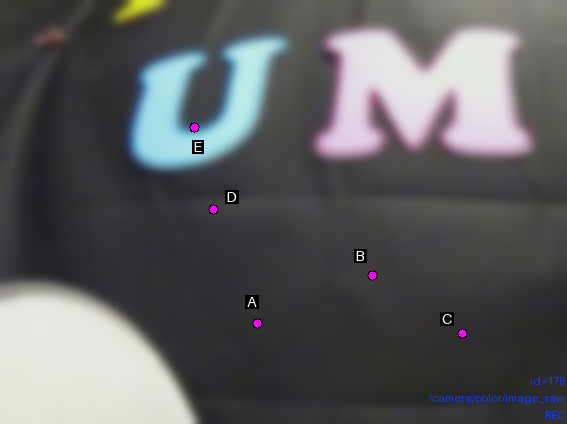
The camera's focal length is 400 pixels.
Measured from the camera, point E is 760 mm away.
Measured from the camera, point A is 645 mm away.
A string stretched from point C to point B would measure 176 mm.
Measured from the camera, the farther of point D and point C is point D.
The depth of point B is 608 mm.
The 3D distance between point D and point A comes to 236 mm.
